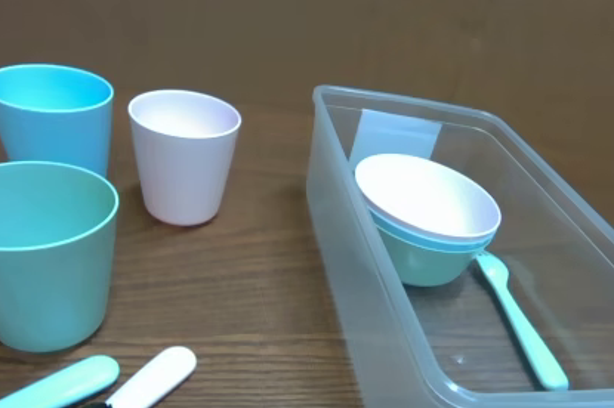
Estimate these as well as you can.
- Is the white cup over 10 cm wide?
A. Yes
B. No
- B
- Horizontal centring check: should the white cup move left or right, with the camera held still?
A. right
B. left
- A
